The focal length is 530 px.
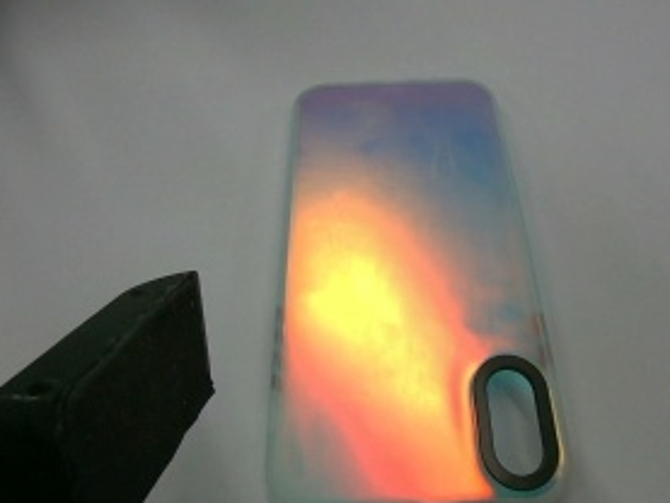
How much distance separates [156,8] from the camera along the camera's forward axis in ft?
0.81

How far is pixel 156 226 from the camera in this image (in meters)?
0.18

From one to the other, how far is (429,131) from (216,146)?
0.258 feet

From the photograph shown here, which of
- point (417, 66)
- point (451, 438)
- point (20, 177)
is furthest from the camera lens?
point (417, 66)

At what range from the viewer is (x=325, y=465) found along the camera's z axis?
0.13 meters

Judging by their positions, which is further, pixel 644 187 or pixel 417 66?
pixel 417 66

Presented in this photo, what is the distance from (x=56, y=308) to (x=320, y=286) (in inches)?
3.08

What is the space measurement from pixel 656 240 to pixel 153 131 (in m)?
0.18

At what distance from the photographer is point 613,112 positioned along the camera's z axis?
19.7 centimetres

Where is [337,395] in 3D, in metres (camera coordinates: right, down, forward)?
(0.001, 0.039, 0.142)

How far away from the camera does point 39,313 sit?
6.48 inches

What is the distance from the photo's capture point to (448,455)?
13.1cm

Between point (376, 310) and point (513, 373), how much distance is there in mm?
43

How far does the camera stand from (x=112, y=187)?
190 millimetres

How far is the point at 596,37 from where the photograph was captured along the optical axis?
0.731 ft

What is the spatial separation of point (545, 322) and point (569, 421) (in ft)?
0.09

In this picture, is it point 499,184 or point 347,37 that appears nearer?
point 499,184

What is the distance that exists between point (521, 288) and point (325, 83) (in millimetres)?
116

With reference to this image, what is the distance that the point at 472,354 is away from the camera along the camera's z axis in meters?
0.14

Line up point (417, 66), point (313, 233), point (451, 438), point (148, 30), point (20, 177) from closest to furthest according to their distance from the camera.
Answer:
point (451, 438) < point (313, 233) < point (20, 177) < point (417, 66) < point (148, 30)

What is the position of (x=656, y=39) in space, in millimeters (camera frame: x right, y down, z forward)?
(144, -95, 220)

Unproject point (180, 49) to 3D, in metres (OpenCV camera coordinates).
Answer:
(-0.064, -0.085, 0.229)
